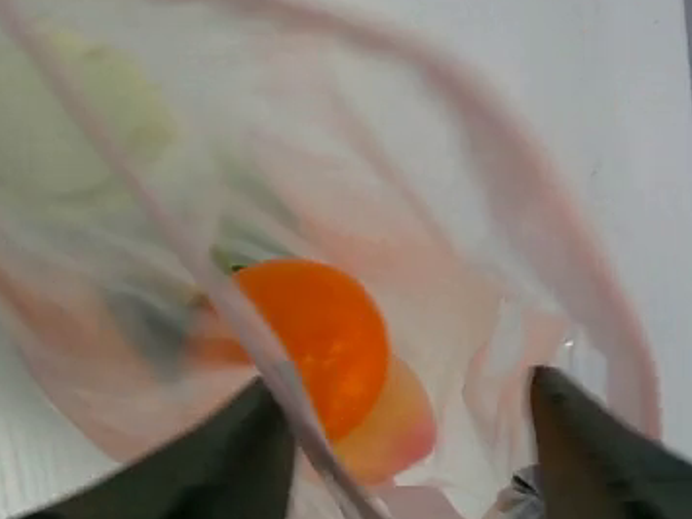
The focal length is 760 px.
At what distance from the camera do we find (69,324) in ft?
1.219

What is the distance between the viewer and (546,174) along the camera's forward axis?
59.7cm

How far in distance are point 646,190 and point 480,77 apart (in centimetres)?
22.3

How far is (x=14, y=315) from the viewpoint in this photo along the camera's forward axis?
36.6cm

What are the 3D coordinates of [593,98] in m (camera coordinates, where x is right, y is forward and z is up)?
(0.214, 0.644, 0.139)

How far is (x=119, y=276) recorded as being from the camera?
38.5 centimetres

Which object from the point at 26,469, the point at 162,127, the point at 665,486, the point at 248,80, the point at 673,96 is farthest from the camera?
the point at 673,96

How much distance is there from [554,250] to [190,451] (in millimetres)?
531

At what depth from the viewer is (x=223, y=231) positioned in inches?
16.68

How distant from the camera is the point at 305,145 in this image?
466mm

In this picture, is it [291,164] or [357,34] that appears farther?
[357,34]

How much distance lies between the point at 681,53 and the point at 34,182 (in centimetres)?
62.6

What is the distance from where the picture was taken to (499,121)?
1.874 feet

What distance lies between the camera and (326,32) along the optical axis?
486 mm

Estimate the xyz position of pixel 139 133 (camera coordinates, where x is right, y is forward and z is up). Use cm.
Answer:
(-10.5, 40.7, 6.4)

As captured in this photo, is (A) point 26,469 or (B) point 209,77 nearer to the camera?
(A) point 26,469

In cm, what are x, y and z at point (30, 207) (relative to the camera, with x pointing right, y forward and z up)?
(-14.7, 37.3, 2.4)

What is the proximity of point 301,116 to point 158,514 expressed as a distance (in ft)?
1.327

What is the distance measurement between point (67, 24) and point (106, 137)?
5.7 cm

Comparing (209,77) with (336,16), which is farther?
(336,16)

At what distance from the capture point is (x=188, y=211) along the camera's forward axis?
414mm

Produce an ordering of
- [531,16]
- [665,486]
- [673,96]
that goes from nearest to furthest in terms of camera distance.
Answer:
[665,486]
[531,16]
[673,96]

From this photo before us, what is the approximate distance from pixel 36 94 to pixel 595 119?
45.0cm
